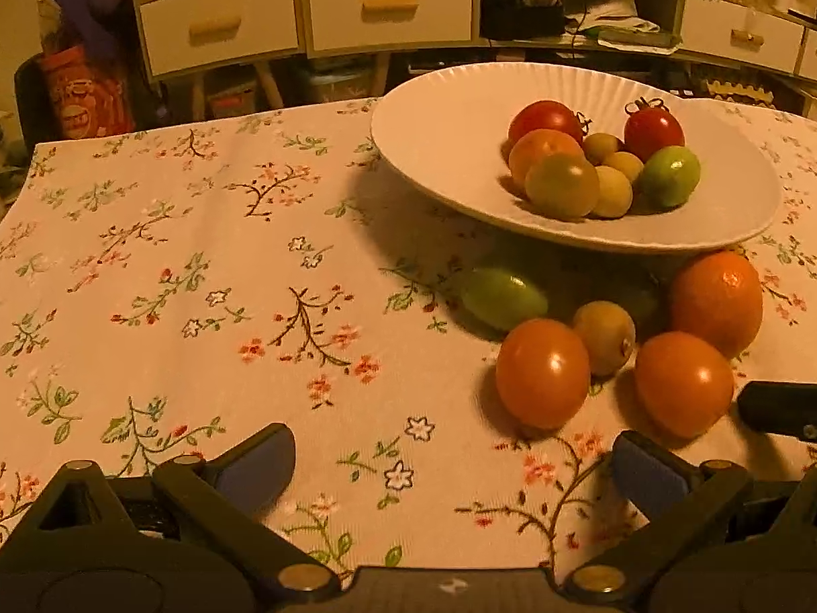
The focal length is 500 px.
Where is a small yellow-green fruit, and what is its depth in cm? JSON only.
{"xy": [605, 336], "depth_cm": 16.1}
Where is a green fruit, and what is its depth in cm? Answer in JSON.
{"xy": [505, 300], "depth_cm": 17.5}
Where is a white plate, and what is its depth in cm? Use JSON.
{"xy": [440, 151], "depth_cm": 23.9}
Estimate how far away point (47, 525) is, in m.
0.06
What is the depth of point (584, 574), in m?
0.06
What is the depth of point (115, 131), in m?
1.01
